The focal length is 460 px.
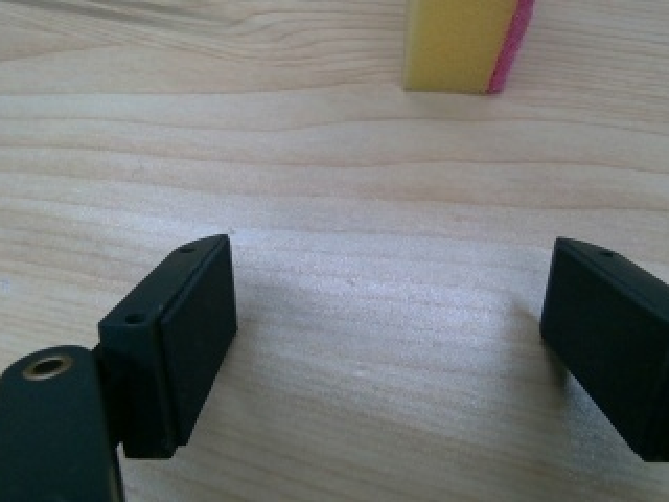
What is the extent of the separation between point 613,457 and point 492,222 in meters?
0.058

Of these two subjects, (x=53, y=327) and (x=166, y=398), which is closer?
(x=166, y=398)

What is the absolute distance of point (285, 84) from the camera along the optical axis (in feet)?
0.464

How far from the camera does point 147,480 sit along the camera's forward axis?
92 mm

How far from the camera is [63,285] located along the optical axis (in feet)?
0.369

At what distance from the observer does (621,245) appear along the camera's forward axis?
11.2cm

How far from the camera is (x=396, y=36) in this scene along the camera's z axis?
0.151m

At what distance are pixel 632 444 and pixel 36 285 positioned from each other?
0.128 m

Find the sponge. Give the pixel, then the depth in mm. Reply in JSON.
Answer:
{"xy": [458, 42], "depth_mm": 121}

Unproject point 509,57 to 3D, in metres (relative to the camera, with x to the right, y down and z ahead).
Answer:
(0.049, -0.054, 0.124)

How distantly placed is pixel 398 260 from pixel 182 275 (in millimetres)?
55

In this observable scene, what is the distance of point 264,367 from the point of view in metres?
0.102

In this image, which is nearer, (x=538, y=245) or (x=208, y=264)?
(x=208, y=264)

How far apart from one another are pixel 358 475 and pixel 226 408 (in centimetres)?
3.1

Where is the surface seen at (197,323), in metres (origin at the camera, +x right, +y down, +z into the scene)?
(-0.022, 0.012, 0.074)

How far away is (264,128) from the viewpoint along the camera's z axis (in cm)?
13.3

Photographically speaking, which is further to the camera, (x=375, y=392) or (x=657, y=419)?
(x=375, y=392)

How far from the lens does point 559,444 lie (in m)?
0.092
